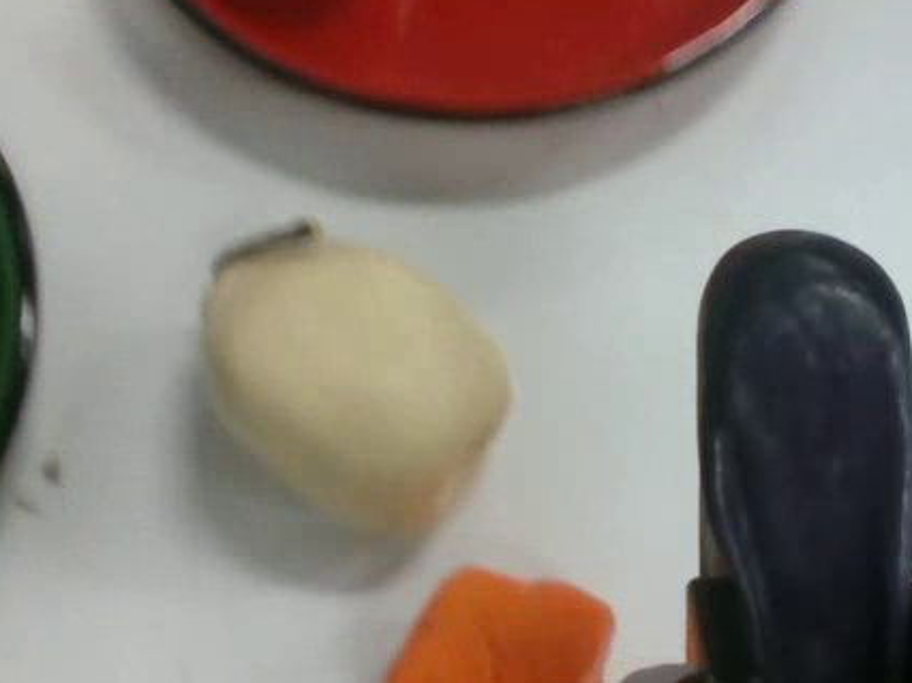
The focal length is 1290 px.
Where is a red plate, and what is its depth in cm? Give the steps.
Position in the image: (484, 11)
Edges: (187, 10), (767, 10)
Size in pixels = 767 - 187 = 580 px
Physical size ≈ 17.6 cm
Depth = focal length · physical size / size in pixels = 1290 · 17.6 / 580 = 39.1 cm
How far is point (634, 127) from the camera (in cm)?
42.0
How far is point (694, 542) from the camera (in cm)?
38.3
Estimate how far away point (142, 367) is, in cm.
39.0
